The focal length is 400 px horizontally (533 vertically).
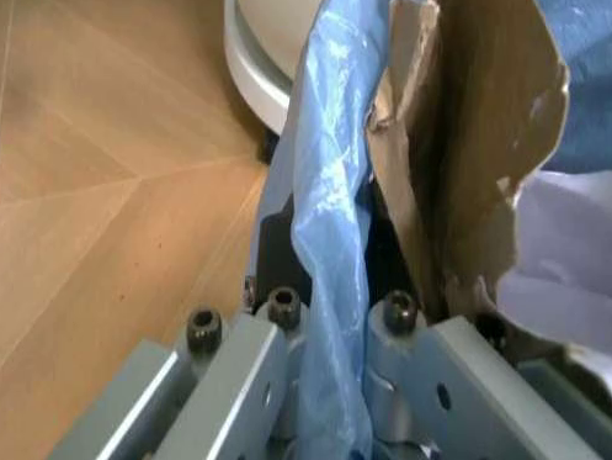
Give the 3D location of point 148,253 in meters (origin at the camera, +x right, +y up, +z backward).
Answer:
(-0.206, -0.023, -0.510)

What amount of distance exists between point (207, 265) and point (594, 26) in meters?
0.444

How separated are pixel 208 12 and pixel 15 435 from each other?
1.852 feet

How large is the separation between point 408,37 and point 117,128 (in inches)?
22.57

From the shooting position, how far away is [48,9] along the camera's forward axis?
65.9 cm

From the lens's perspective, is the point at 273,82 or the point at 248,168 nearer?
the point at 273,82

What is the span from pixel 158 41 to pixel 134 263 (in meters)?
0.321

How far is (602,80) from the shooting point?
0.166 metres

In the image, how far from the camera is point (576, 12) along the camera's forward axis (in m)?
0.150

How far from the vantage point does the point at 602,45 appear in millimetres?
157

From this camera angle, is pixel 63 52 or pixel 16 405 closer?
pixel 16 405

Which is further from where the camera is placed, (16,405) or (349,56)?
(16,405)

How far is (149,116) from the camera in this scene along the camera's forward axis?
597 mm

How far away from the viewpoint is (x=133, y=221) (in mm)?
524

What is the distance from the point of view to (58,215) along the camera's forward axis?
511 mm

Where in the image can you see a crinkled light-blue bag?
[333,217]

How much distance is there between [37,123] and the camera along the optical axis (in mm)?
562

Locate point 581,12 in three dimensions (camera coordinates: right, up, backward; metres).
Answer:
(0.103, 0.061, -0.150)
